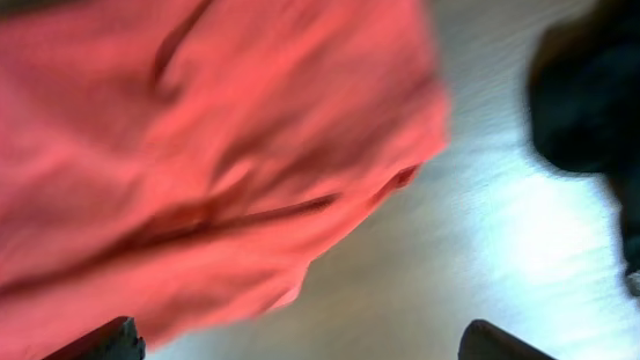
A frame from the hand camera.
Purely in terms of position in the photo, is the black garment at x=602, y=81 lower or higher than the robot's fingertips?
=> higher
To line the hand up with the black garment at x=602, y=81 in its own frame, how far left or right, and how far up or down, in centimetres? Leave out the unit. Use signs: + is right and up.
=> (16.0, 4.6)
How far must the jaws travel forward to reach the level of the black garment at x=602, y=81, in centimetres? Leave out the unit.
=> 13.6
